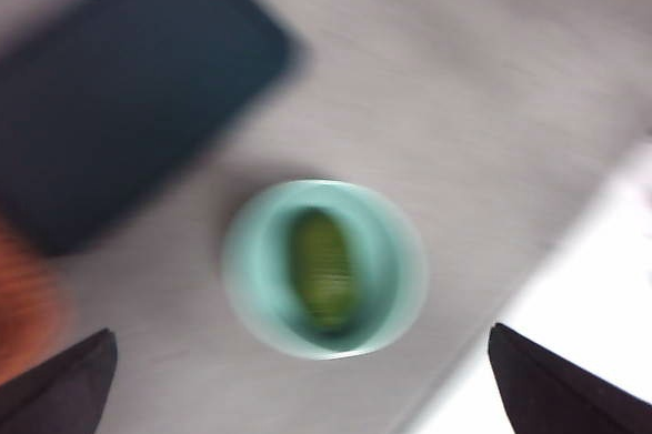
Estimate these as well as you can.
Q1. Robot self-check: advance 3.7 inches in gripper direction; still short of the avocado near 321,269? Answer yes or no.
A1. Yes.

Q2. Figure out whether the avocado near 321,269 lies left or right of the hand. Use a full sentence.
A2. To bring the tool in line with the avocado near 321,269, nudge it right.

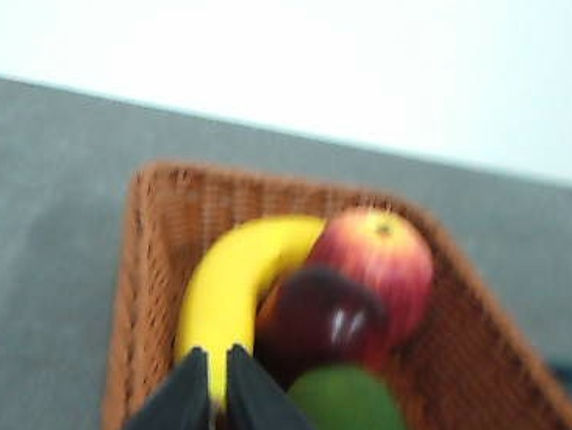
Q3. Robot self-check: advance 16 inches in gripper direction; still short of the banana? Answer yes or no.
A3. No.

Q4. Figure out whether the avocado lies left or right of the hand. Use a full sentence.
A4. To bring the tool in line with the avocado, nudge it right.

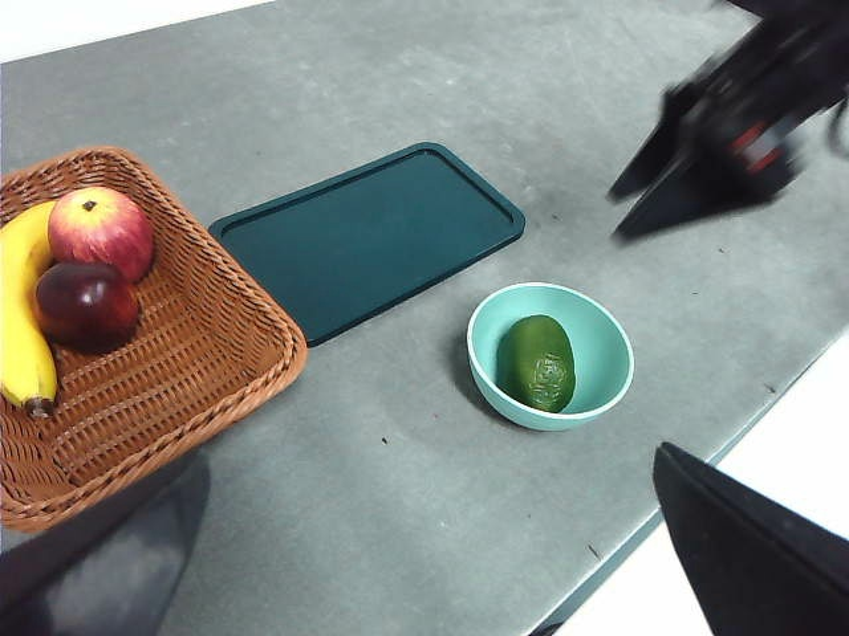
Q5. Robot self-check: advance 6 inches in gripper direction; still short of the dark maroon fruit? Answer yes or no.
A5. Yes.

Q6. Figure out whether the dark maroon fruit lies left or right of the hand. Use a full sentence.
A6. To bring the tool in line with the dark maroon fruit, nudge it left.

